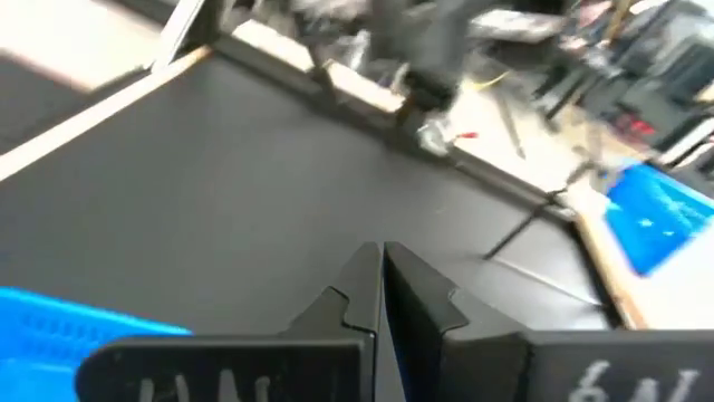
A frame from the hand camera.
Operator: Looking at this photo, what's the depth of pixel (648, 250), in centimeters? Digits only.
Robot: 31.9
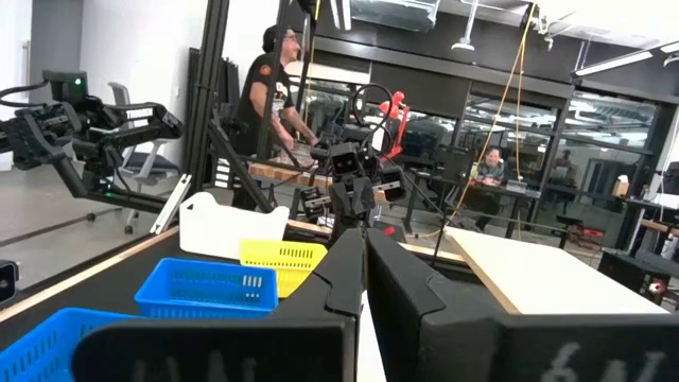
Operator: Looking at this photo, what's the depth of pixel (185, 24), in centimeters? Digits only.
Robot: 363.3
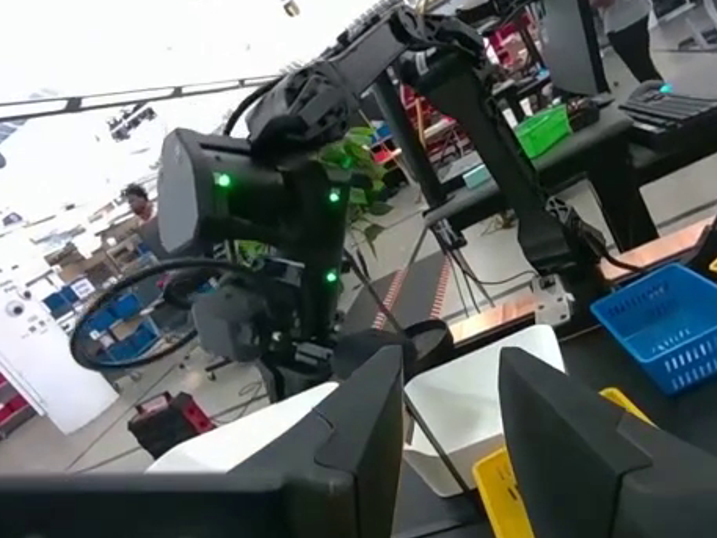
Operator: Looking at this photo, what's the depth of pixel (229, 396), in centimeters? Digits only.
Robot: 352.6
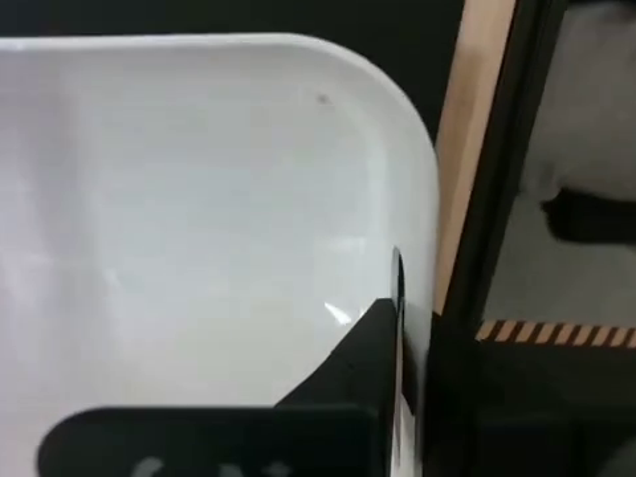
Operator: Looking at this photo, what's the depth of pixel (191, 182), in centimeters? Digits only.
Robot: 17.1
